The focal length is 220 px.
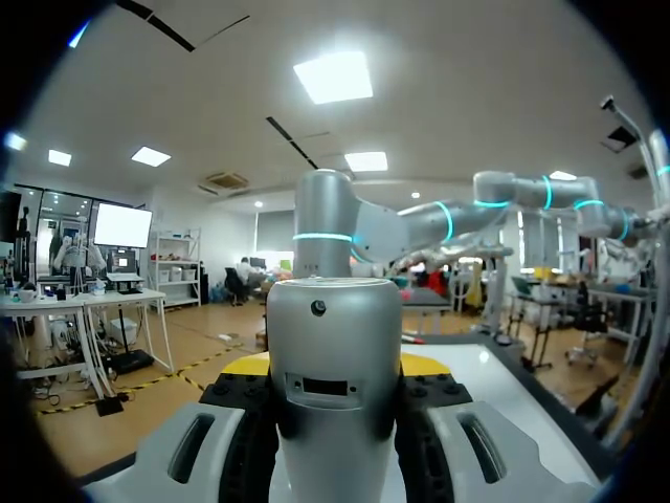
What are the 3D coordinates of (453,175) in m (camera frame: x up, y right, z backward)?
(1.485, 2.017, -3.377)

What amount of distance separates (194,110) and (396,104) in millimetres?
2198

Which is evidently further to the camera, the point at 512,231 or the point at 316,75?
the point at 512,231

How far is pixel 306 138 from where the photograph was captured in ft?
8.481

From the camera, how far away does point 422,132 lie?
230.1 cm

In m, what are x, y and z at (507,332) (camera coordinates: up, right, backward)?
(-0.806, 1.827, -1.825)

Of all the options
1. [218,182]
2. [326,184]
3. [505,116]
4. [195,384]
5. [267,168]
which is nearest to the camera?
[326,184]

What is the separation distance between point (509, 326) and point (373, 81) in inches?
115.59

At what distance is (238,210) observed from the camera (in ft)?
17.397

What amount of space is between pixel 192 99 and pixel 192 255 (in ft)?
12.194

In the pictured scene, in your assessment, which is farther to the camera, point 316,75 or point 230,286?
point 230,286

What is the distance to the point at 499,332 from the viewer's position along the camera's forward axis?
1.787m

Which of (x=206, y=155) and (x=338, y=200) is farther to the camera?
(x=206, y=155)

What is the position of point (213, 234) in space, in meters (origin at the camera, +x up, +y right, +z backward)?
(0.606, -3.098, -4.750)

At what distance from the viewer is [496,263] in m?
1.891

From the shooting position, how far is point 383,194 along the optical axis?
443.5cm

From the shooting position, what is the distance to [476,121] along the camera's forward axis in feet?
5.955

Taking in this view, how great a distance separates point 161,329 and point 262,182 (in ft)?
10.639

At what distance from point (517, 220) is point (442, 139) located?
3387mm

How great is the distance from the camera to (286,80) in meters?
1.487

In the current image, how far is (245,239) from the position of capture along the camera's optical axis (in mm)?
5619

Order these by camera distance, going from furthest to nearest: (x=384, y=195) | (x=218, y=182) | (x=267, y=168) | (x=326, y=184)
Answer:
(x=384, y=195) > (x=218, y=182) > (x=267, y=168) > (x=326, y=184)

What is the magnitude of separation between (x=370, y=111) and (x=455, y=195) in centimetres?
297.0
